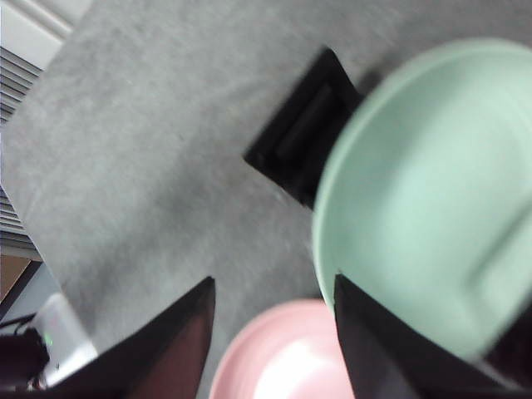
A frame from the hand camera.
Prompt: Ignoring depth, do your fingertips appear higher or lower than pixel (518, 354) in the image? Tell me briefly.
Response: In the image, the fingertips appear higher than pixel (518, 354).

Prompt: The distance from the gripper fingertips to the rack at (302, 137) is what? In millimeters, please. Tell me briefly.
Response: Straight-line range from the fingertips to the rack: 224 millimeters.

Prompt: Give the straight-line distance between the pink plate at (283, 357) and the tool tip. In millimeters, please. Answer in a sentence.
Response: The Euclidean distance from the gripper fingertips to the pink plate at (283, 357) is 241 millimeters.

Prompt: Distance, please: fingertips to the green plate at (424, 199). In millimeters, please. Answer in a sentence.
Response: The gap between the jaw tips and the green plate at (424, 199) is about 160 millimeters.

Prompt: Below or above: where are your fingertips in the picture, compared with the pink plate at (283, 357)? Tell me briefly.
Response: The fingertips appear above the pink plate at (283, 357) in the picture.

